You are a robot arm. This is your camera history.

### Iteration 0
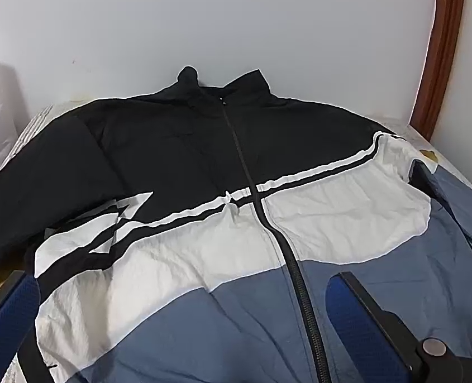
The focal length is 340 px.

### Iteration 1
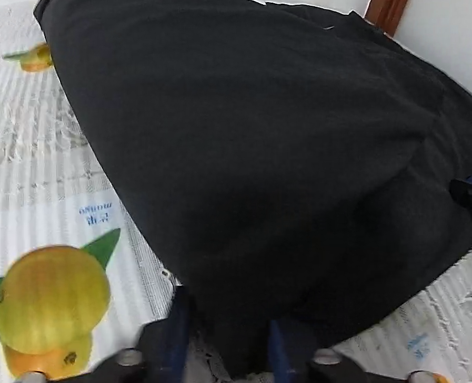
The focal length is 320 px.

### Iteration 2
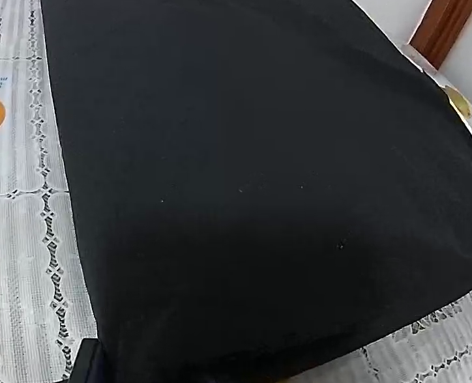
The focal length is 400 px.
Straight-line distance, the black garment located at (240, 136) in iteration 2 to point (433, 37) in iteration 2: 67.7 cm.
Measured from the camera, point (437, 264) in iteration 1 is 15.3 cm away.
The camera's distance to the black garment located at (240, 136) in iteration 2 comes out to 14.7 cm.
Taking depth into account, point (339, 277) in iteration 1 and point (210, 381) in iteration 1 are 6.5 cm apart.
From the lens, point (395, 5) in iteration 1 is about 51.4 cm away.
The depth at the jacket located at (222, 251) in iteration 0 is 36.5 cm.
